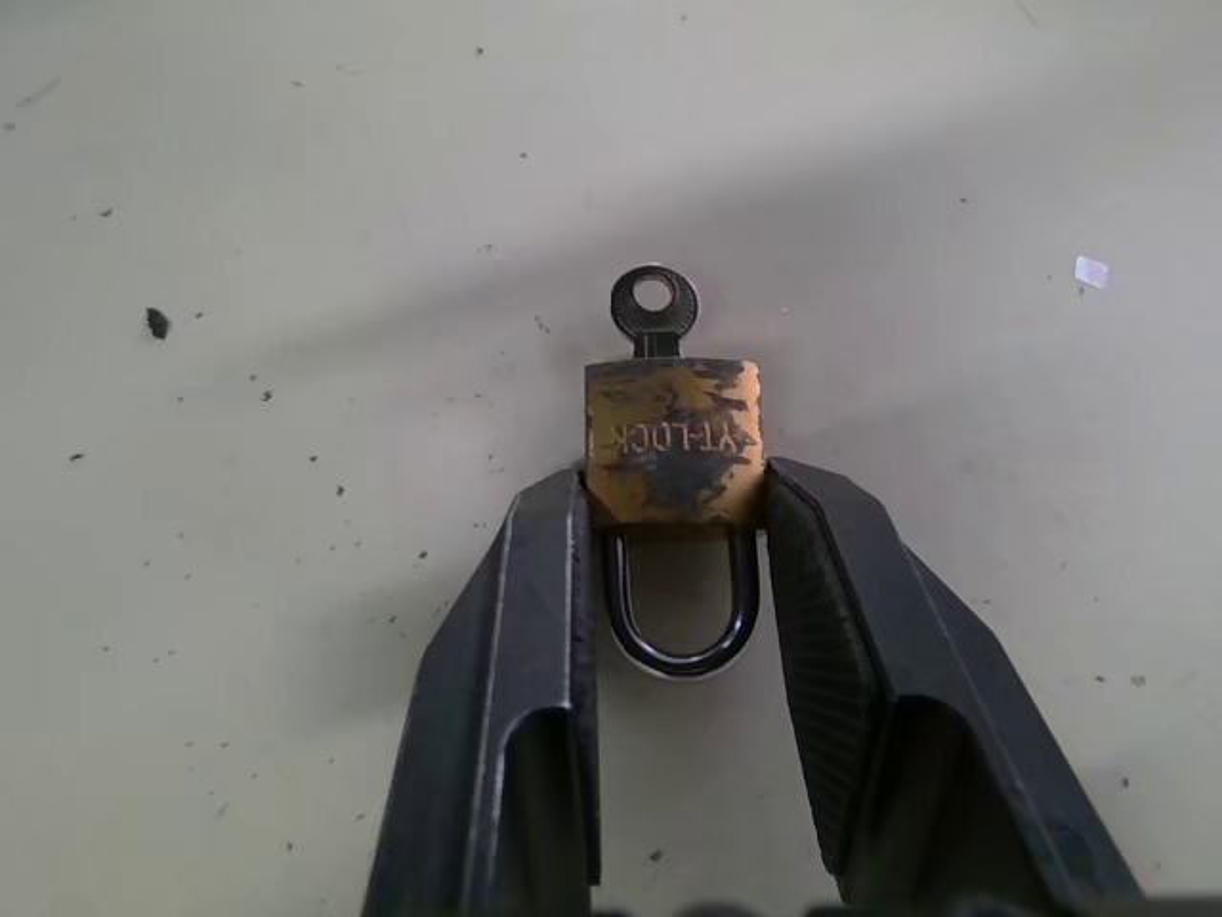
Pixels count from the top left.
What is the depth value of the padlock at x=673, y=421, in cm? 9.4 centimetres
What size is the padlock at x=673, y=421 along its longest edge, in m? 0.052 metres
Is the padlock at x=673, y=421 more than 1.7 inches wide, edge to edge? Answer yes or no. no
